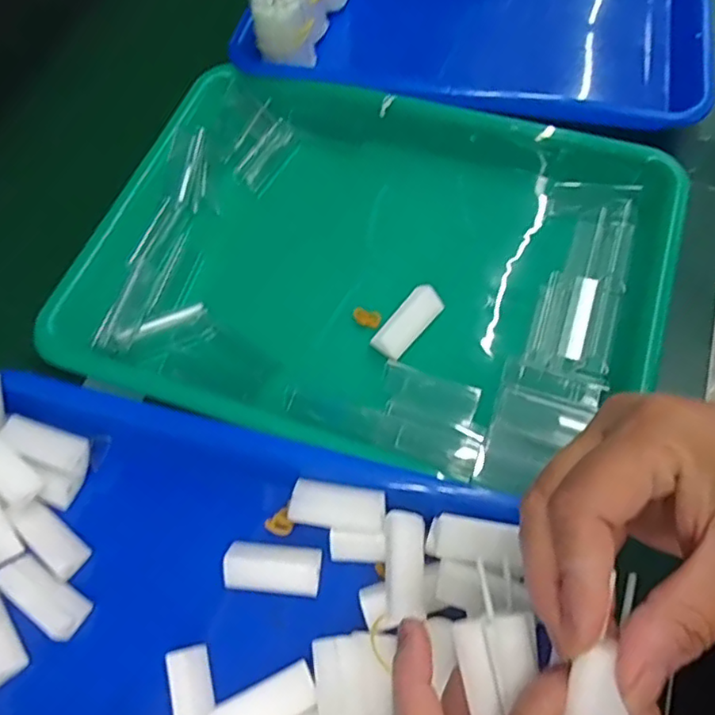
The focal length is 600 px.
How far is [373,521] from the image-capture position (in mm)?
286

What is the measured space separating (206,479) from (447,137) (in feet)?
0.885

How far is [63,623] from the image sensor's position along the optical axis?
11.07 inches

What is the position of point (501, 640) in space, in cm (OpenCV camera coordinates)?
(4.7, 9.2, 19.5)

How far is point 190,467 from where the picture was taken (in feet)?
1.030

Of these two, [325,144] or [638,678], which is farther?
[325,144]

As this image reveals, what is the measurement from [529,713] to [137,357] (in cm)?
26.5

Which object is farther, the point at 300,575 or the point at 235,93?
the point at 235,93

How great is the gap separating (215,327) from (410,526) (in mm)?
167

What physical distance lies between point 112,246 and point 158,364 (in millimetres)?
92

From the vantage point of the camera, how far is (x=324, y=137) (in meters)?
0.419

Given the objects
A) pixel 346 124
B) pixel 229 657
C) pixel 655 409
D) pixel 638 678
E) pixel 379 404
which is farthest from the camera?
pixel 346 124

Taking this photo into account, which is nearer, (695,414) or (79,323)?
(695,414)

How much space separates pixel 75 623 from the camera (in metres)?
0.285

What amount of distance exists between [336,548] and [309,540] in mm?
16

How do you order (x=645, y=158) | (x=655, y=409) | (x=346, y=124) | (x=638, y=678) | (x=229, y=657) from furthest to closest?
(x=346, y=124) → (x=645, y=158) → (x=229, y=657) → (x=655, y=409) → (x=638, y=678)

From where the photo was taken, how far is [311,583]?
290mm

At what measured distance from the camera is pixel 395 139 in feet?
1.353

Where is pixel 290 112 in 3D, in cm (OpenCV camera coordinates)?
(-4.7, -17.1, 41.7)

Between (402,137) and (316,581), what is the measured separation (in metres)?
0.290

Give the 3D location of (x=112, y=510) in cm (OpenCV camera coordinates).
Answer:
(-13.1, 8.1, 31.9)

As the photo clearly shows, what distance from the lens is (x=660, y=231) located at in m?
0.362

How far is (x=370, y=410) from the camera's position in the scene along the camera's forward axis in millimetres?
330
